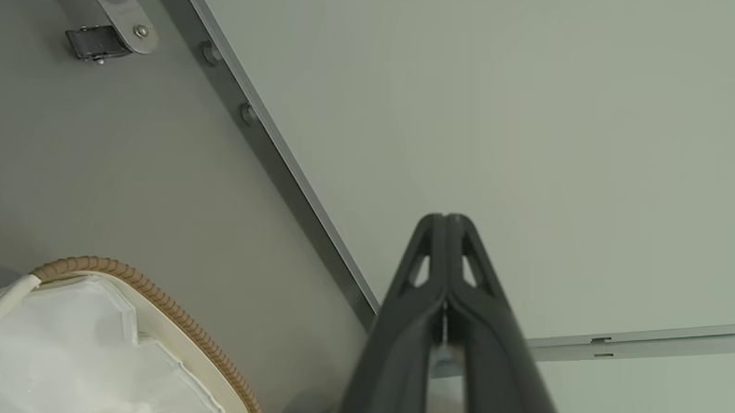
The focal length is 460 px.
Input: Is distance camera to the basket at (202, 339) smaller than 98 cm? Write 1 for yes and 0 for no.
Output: 1
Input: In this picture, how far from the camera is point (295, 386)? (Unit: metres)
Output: 0.764 m
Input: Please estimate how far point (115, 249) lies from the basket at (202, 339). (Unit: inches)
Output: 6.9 in
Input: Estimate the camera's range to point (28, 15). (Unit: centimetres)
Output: 49.8 cm
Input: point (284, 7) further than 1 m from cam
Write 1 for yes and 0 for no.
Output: 0
